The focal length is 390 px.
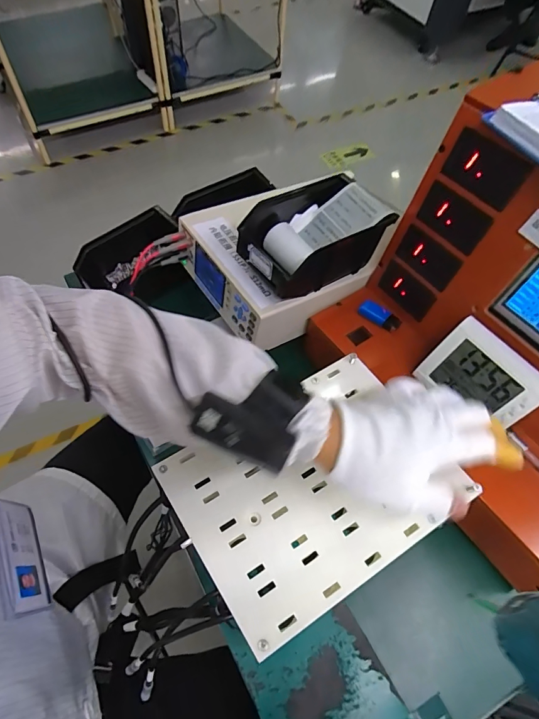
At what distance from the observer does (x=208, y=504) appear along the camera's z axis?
0.319 meters

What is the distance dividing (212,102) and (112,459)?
92.67 inches

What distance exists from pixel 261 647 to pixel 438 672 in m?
0.261

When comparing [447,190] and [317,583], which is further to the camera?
[447,190]

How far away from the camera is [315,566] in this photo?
0.984 feet

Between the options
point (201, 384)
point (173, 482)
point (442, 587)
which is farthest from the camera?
point (442, 587)

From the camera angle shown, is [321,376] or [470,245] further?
[470,245]

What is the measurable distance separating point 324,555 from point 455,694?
0.829 ft

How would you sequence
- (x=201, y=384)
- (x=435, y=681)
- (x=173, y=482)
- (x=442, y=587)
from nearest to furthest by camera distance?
(x=201, y=384), (x=173, y=482), (x=435, y=681), (x=442, y=587)

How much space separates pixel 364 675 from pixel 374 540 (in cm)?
19.9

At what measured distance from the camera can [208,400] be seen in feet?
0.856

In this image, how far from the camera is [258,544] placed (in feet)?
1.001

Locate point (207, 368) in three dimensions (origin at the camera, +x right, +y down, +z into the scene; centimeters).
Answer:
(-4.7, 1.0, 28.4)

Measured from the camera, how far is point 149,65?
2.203m

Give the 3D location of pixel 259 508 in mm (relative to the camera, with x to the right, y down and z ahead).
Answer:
(-10, 131, 322)

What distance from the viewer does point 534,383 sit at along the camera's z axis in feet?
1.363

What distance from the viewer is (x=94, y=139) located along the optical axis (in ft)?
7.207

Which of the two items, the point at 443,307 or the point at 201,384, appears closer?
the point at 201,384

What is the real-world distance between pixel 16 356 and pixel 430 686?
504mm

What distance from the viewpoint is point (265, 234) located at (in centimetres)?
52.5

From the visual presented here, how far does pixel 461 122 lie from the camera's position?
1.405ft

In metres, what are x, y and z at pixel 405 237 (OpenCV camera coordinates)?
(0.161, -0.141, 0.515)

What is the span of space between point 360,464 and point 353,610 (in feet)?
0.841
